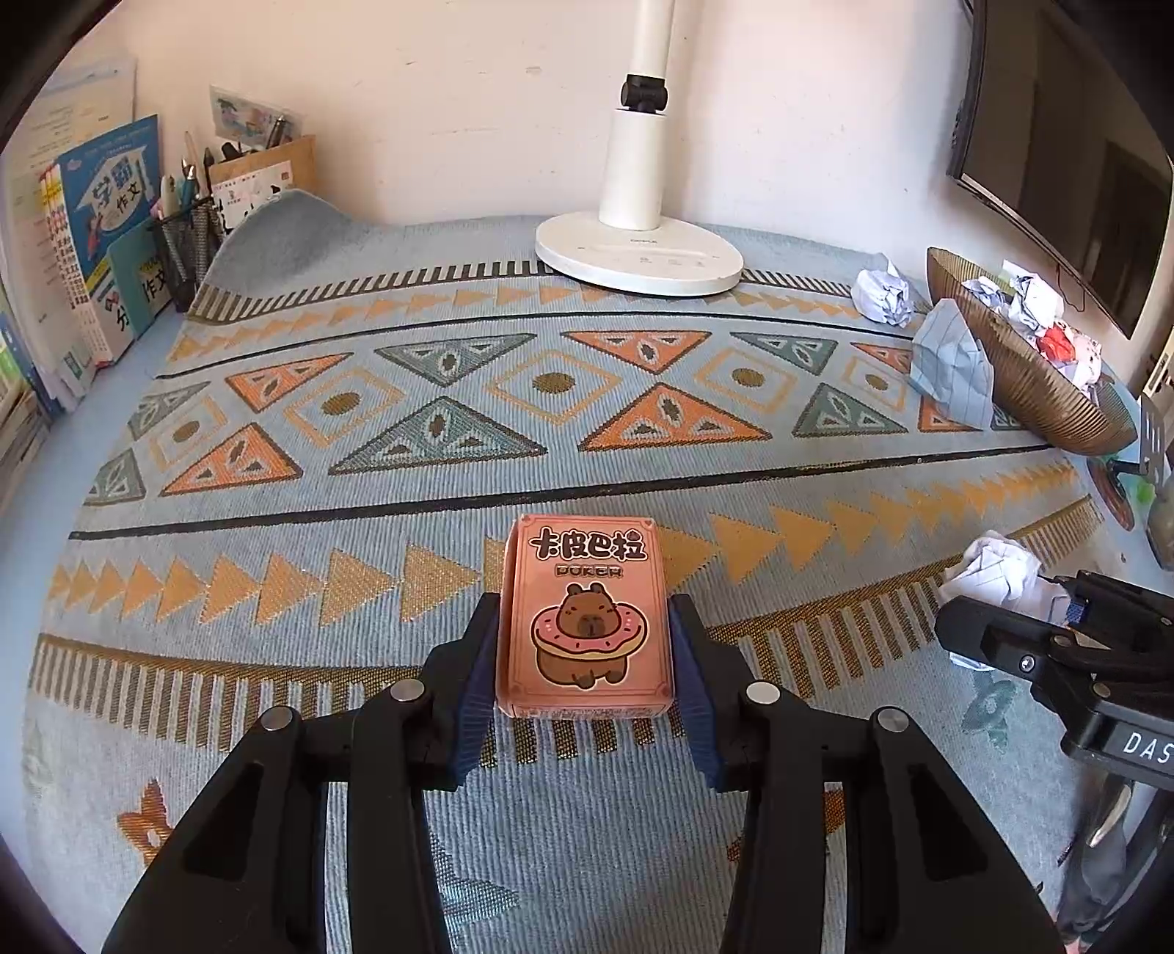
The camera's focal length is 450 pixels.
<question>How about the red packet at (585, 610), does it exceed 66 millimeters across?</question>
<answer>No</answer>
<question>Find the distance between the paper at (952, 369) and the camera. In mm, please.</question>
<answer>194 millimeters</answer>
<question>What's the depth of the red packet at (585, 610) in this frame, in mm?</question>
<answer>110 millimeters</answer>
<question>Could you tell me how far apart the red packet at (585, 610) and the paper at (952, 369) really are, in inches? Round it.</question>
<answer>10 inches</answer>
